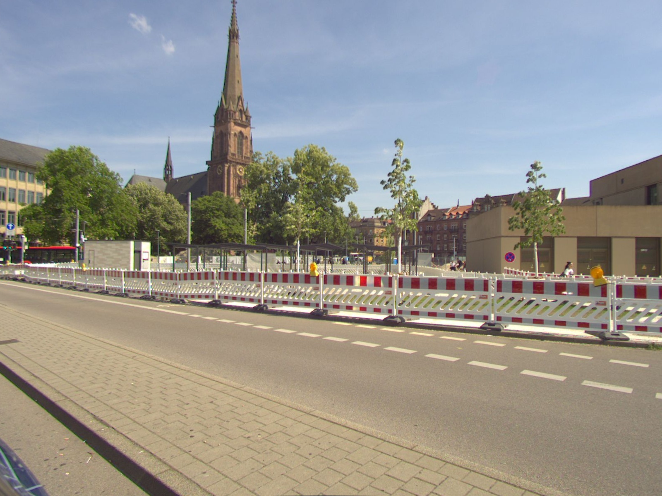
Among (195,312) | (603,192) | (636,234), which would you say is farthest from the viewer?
(603,192)

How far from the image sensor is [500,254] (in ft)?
76.9

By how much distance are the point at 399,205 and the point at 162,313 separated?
27.6 ft

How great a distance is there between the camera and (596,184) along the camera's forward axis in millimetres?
30662

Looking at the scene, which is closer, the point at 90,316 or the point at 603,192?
the point at 90,316

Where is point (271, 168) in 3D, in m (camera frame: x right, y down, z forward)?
(-10.50, -13.69, 72.75)

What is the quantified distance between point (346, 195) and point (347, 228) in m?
6.15

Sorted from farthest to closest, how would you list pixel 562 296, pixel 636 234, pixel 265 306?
pixel 636 234
pixel 265 306
pixel 562 296

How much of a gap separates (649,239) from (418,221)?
1634 centimetres

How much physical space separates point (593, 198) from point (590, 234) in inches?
404

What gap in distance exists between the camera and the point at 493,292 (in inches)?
357

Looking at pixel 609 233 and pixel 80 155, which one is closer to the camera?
pixel 609 233

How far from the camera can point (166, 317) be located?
10.8 m

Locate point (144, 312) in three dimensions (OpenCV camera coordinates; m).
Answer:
(-5.39, 1.81, 11.87)

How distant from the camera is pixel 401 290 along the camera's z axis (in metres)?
9.84

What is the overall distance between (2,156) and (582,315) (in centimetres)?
9747

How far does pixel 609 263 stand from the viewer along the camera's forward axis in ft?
75.2

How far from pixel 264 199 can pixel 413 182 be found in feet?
188

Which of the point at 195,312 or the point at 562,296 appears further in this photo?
the point at 195,312

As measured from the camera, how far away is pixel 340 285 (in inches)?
419

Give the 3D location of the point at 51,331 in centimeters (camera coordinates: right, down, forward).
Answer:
(-513, 150, 754)

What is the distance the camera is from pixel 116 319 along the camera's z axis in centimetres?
1047

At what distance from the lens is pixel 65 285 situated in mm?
22465
